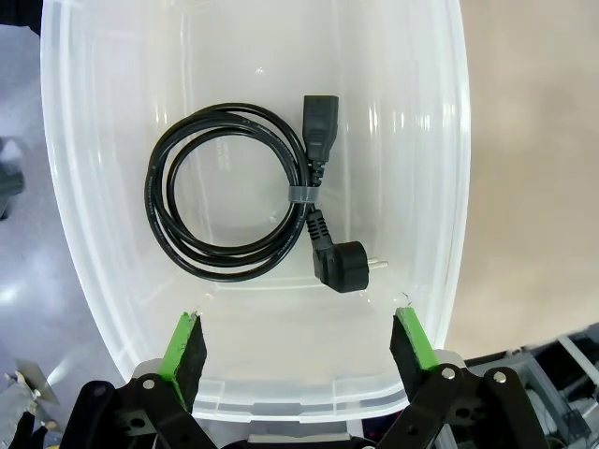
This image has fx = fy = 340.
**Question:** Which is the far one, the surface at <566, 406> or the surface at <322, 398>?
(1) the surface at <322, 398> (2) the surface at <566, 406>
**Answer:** 2

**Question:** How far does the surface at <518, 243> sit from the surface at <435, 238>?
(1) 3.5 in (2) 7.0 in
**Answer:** 2

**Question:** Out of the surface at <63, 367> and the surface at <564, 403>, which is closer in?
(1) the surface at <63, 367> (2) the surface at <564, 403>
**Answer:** 2

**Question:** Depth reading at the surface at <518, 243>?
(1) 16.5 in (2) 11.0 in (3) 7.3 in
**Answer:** 2

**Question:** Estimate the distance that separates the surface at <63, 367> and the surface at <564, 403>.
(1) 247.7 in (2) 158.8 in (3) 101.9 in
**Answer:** 3

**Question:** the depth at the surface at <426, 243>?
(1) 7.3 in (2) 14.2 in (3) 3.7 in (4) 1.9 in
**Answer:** 1

